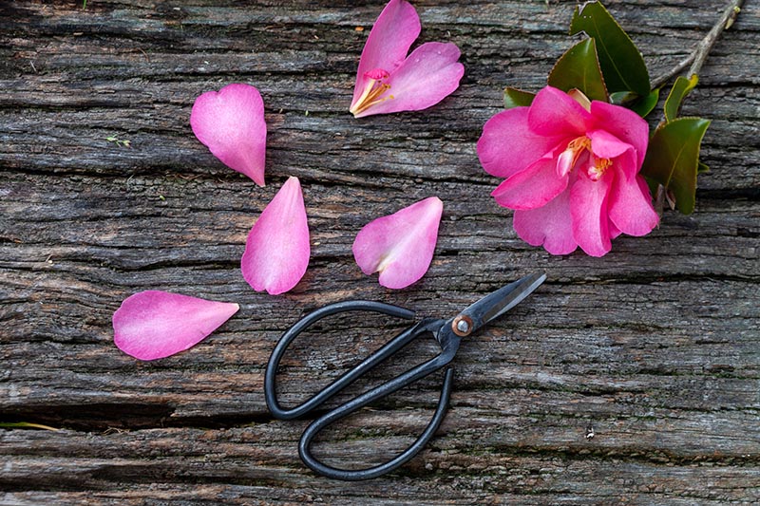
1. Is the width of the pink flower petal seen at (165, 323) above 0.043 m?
No.
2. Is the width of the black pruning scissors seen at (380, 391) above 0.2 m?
No.
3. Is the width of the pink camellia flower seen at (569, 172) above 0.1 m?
No.
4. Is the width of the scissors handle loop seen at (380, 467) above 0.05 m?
No.
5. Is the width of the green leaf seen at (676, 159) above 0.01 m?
Yes.
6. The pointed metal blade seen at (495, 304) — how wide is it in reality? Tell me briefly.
In reality, the pointed metal blade seen at (495, 304) is 11 mm wide.
